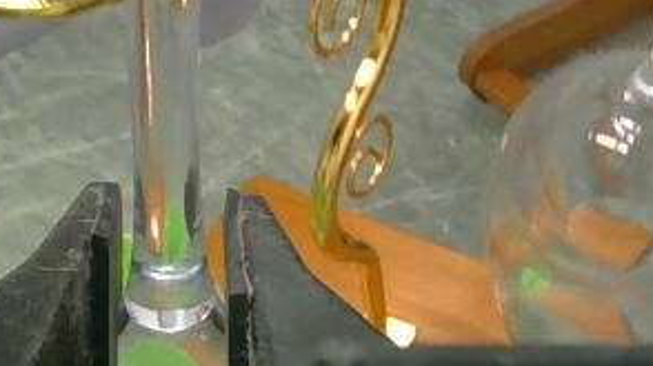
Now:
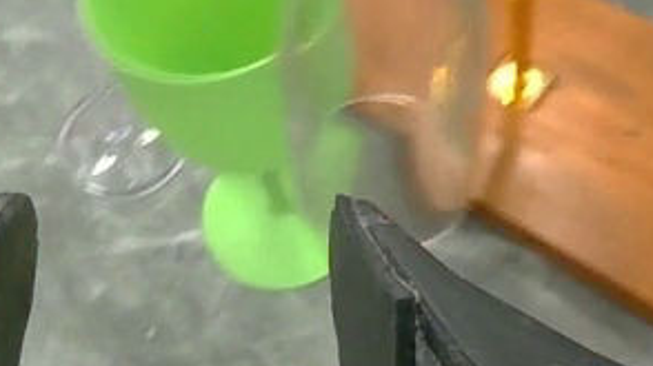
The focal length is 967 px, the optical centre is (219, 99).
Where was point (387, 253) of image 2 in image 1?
on the gripper
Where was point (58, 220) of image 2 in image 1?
out of view
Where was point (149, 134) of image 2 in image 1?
out of view
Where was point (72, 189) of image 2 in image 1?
out of view
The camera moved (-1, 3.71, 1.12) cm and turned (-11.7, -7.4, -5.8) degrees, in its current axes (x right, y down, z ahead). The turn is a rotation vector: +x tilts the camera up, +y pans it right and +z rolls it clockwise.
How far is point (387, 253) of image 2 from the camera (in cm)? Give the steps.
Match in image 1: it moves with the camera, so can't triangulate
Depth ≈ 11.5 cm
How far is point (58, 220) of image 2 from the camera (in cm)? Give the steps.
Match in image 1: out of view, so can't triangulate
Depth ≈ 46.2 cm
